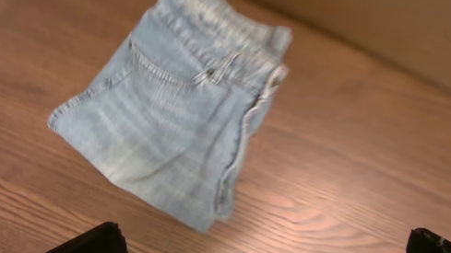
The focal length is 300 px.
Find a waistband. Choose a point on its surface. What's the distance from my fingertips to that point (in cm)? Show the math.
Where the fingertips would meet: at (262, 239), depth: about 9.5 cm
Waistband: at (220, 35), depth: about 37.6 cm
Forward = object depth - fingertip depth = 37.6 - 9.5 = 28.1 cm
Right of the fingertips: about -5.5 cm
Down from the fingertips: about -15.7 cm
Straight-line distance = sqrt(forward^2 + right^2 + down^2) = sqrt(28.1^2 + (-5.5)^2 + (-15.7)^2) = 32.7 cm
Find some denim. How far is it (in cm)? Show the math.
Pixel: (163, 119)
Opposite edges: (128, 190), (223, 0)
Size in pixels = sqrt((223 - 128)^2 + (190 - 0)^2) = 212 px
Real size: about 26.6 cm
Distance = focal length * real size / size in pixels = 300 * 26.6 / 212 = 37.6 cm
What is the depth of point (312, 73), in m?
0.448
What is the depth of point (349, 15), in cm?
40.3
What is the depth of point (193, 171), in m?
0.347
